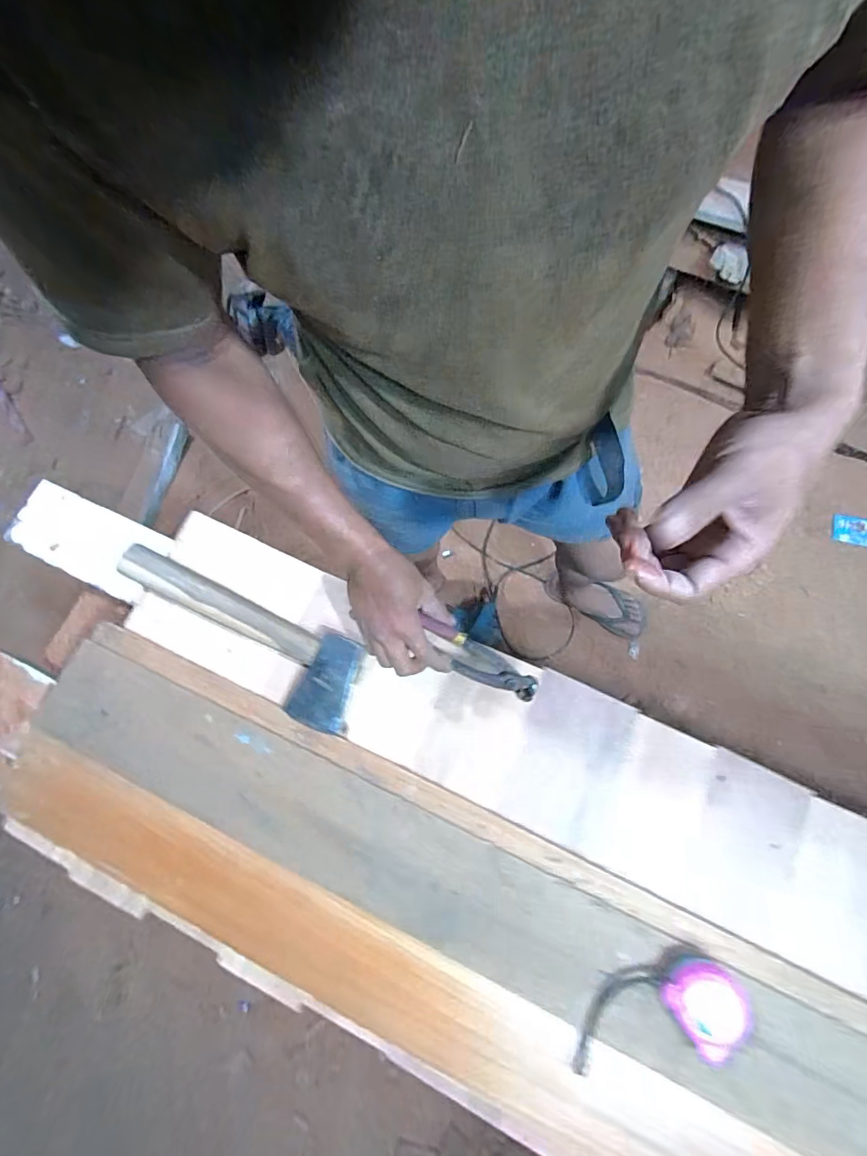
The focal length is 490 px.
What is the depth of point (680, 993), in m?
0.47
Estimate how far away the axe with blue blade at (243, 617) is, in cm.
59.5
